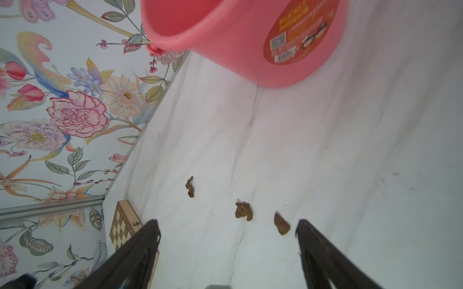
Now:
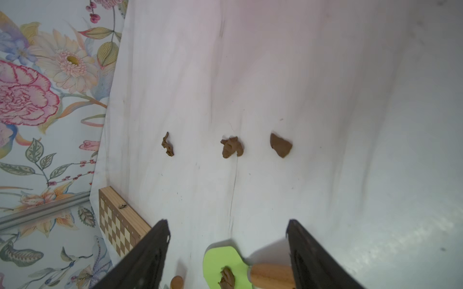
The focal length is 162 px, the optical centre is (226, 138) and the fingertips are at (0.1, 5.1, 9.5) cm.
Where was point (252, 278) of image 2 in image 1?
out of view
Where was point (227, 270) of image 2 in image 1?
out of view
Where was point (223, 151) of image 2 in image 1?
[236, 212]
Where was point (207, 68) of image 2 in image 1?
[235, 143]
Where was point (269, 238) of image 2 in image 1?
out of view
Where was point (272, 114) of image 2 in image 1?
[279, 198]
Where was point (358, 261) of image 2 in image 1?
out of view
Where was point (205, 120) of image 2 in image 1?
[226, 180]
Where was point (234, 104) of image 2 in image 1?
[251, 178]
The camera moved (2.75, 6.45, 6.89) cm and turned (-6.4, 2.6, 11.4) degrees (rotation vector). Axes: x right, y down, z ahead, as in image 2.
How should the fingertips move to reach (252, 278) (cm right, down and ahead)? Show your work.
In image 1: out of view, so can't triangulate
Depth ~ 18.9 cm
Right of the camera ~ 3.1 cm
Down from the camera ~ 15.2 cm
From the fingertips = (right, down, depth) - fingertips = (3.1, 15.2, 18.9) - (0.1, 5.1, 9.5) = (3.0, 10.1, 9.4) cm
If I closed now, would that point be between the fingertips? no
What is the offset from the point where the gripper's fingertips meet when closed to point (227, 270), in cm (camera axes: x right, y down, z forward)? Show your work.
In image 1: out of view, so can't triangulate
Depth ~ 23.3 cm
Right of the camera ~ 0.2 cm
Down from the camera ~ 17.7 cm
From the fingertips = (right, down, depth) - fingertips = (0.2, 17.7, 23.3) - (0.1, 5.1, 9.5) = (0.1, 12.6, 13.8) cm
If I closed now, would that point be between the fingertips? no
